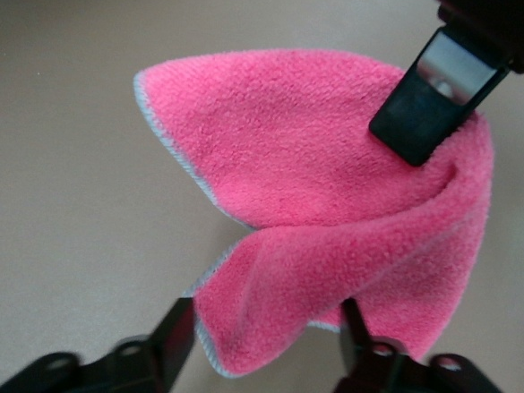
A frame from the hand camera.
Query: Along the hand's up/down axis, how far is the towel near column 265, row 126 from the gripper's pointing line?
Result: Up 8.6 centimeters
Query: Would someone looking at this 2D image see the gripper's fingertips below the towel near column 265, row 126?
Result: Yes
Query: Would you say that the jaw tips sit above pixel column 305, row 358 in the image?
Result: Yes
